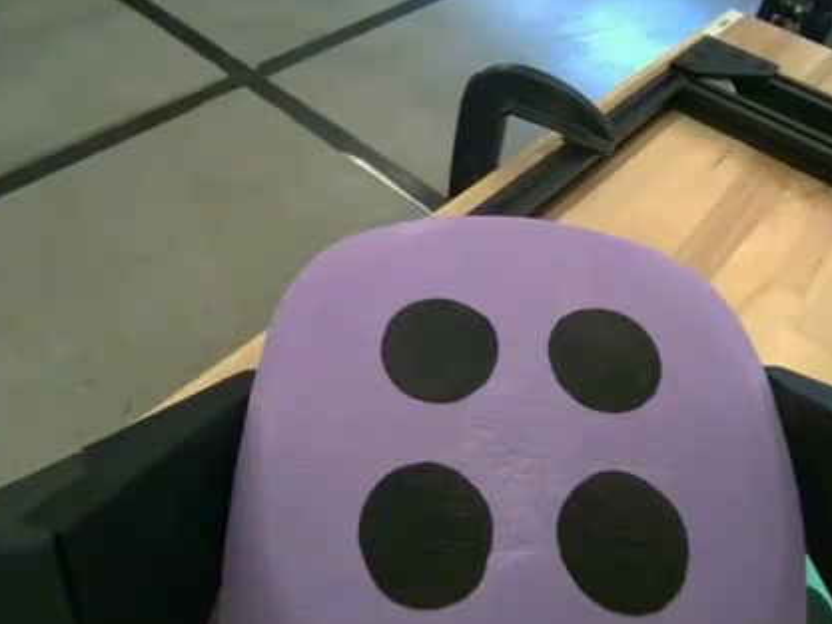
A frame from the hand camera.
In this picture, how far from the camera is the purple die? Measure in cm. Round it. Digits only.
8

